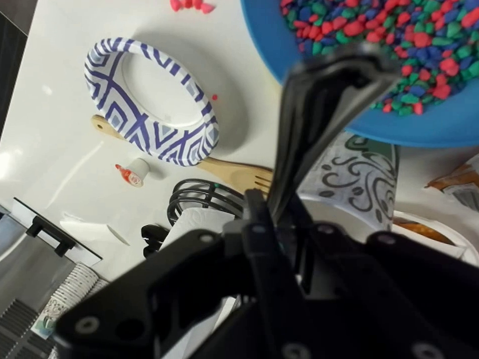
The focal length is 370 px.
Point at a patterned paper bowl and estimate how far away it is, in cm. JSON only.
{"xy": [179, 142], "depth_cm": 40.7}
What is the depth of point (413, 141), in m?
0.209
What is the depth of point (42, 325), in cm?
115.6
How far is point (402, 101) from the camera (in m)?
0.211
